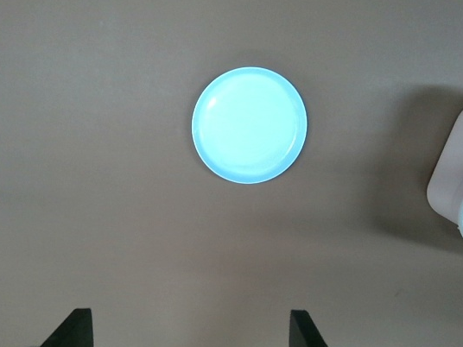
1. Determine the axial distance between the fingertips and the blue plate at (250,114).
around 40.2 centimeters
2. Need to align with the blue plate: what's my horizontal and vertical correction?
7.2 centimeters to the right and 17.2 centimeters up
